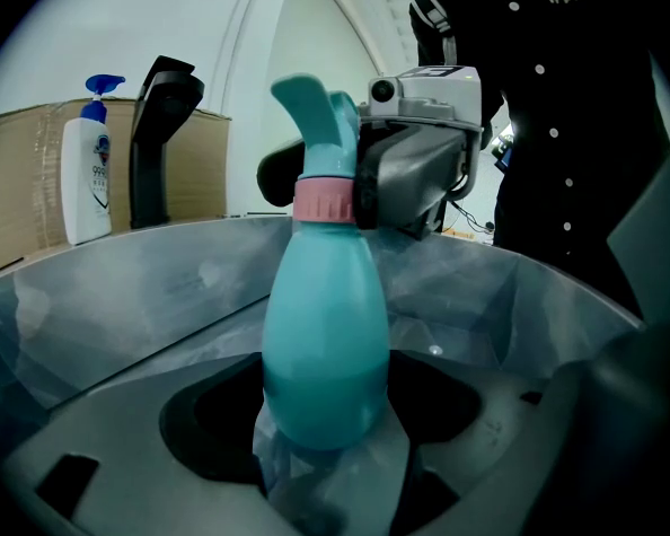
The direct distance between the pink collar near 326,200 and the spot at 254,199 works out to 0.372 m.
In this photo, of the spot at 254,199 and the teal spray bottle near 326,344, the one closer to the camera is the teal spray bottle near 326,344.
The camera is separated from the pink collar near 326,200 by 0.059 m.
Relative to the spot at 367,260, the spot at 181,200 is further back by 0.147 m.
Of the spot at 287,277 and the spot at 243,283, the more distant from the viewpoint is the spot at 243,283.
